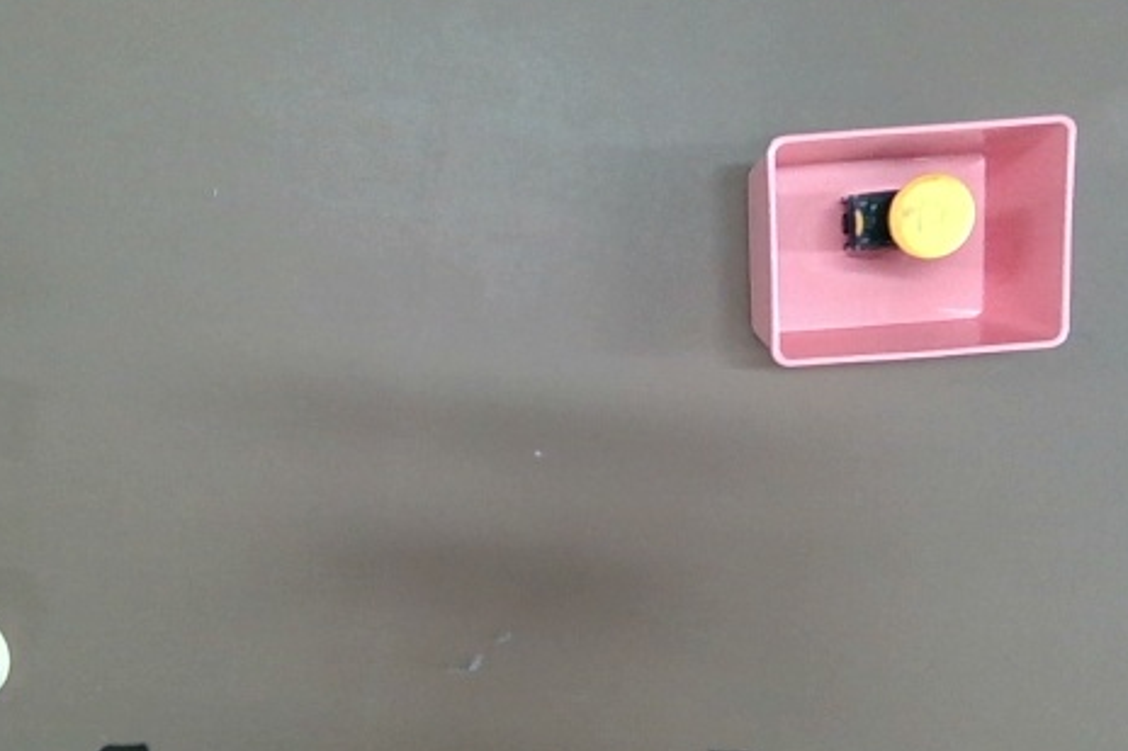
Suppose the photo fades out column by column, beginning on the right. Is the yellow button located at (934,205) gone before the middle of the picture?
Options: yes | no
yes
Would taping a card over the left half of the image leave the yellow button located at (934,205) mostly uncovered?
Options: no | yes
yes
